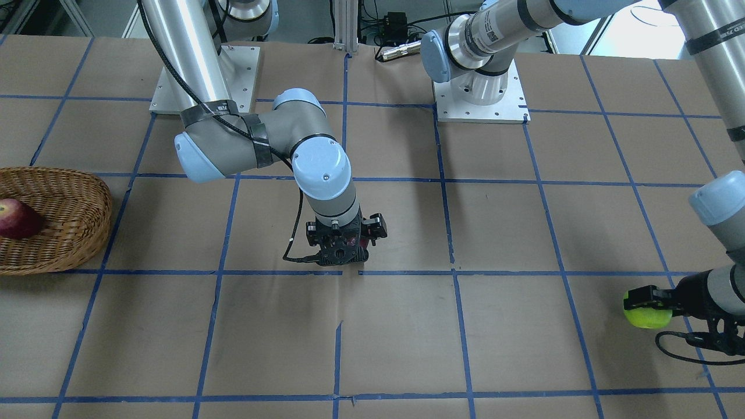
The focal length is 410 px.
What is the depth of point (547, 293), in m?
0.854
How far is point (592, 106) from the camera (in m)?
1.135
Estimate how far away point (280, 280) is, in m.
0.836
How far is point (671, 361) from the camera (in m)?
0.789
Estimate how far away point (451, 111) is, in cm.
108.3
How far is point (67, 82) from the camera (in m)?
1.087
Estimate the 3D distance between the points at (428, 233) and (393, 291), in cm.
15.9
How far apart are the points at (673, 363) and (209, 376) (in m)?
0.889
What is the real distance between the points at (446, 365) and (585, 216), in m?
0.488
